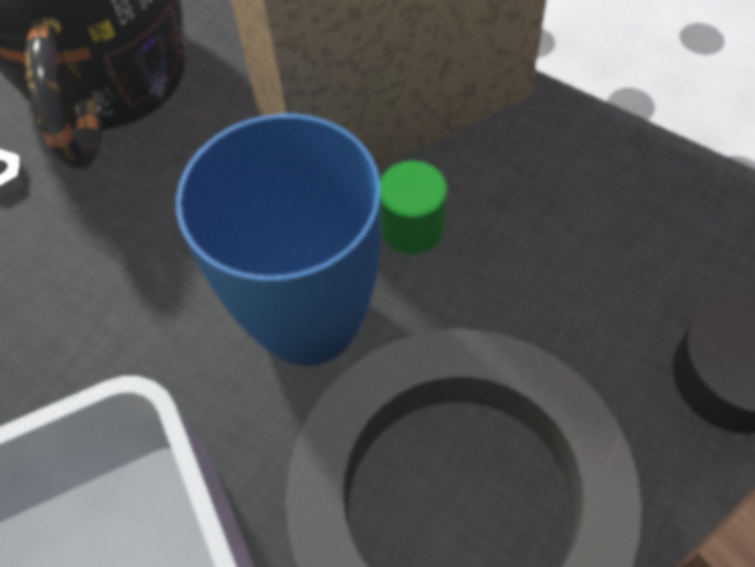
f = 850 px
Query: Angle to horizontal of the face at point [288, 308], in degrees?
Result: 87
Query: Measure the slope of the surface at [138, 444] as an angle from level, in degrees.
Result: 90
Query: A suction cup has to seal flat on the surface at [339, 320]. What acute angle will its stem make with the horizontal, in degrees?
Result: 7
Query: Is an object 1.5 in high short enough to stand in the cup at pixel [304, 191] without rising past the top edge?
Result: yes
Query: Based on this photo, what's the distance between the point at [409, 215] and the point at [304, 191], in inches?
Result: 1.6
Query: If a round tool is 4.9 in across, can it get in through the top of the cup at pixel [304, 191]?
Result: no
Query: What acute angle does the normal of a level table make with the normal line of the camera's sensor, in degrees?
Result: 30
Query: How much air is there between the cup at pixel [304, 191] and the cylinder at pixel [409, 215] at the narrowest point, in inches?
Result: 0.8
